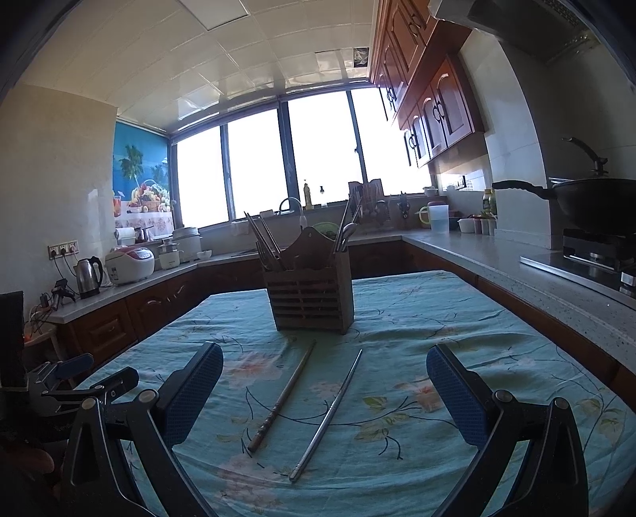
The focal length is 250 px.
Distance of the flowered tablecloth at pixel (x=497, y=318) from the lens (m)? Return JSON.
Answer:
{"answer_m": 0.33}
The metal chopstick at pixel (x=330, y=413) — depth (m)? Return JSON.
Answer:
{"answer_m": 0.22}
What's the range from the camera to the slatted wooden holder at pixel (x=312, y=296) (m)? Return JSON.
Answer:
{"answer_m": 0.41}
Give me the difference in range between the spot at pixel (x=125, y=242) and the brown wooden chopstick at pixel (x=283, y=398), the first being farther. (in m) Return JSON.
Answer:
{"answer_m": 1.16}
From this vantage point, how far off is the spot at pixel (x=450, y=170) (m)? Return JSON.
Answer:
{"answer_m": 1.59}
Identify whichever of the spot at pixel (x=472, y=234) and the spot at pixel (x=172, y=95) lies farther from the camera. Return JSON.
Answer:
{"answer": "spot at pixel (x=172, y=95)"}
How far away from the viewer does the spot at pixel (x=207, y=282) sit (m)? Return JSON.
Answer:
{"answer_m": 1.60}
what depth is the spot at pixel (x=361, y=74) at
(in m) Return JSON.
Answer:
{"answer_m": 1.64}
